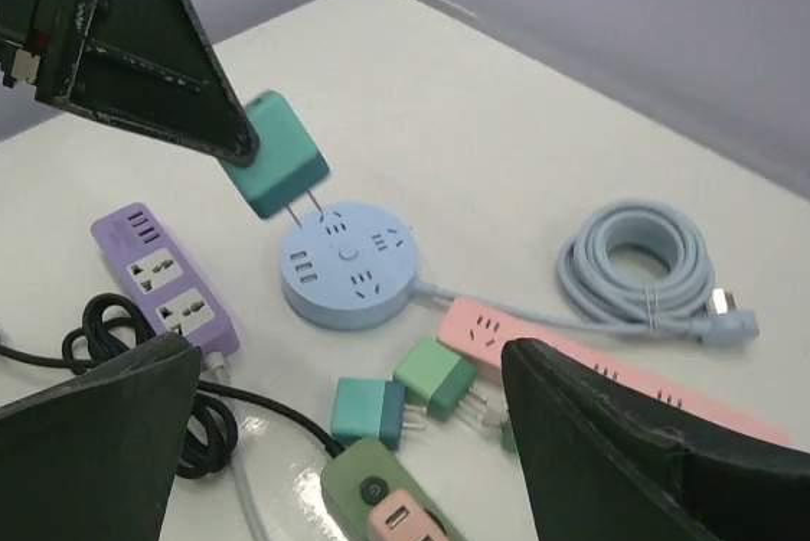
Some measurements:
To make the round blue socket hub @ (350, 257)'s bounding box enclose the purple power strip @ (157, 276) as well, do you extend it on the left or right side?

left

If the camera were level and pointing due north, would the purple power strip @ (157, 276) be toward the west or east?

west

In a coordinate system for this image where y increases upward, would the teal plug @ (290, 166) get a higher y value than the purple power strip @ (157, 276)?

yes

Would the teal plug @ (290, 166) need a longer hook than the purple power strip @ (157, 276) to pull it in to the camera?

no

Considering only the round blue socket hub @ (350, 257) and the teal plug @ (290, 166), is the teal plug @ (290, 166) in the background or the foreground?

the foreground

